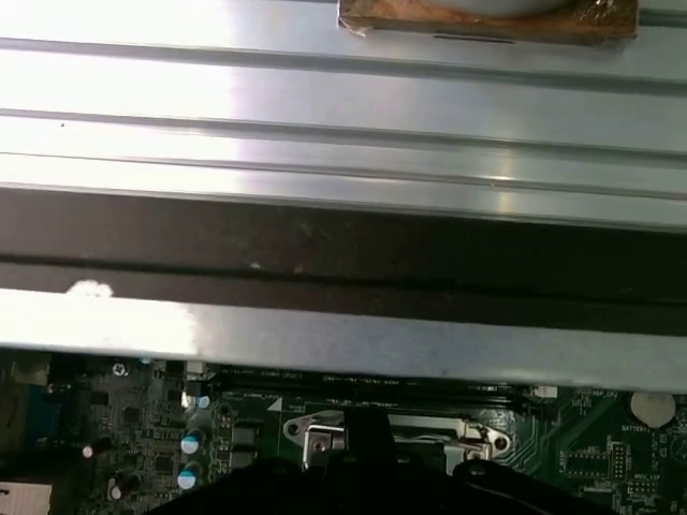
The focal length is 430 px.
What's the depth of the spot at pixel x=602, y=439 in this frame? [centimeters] 19.3
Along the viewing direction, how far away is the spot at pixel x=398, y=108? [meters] 0.229
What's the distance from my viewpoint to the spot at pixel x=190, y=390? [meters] 0.178
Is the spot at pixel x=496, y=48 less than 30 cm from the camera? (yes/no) Yes
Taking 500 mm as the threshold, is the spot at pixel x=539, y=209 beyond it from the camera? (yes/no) No
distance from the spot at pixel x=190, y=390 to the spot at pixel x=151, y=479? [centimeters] 5.2
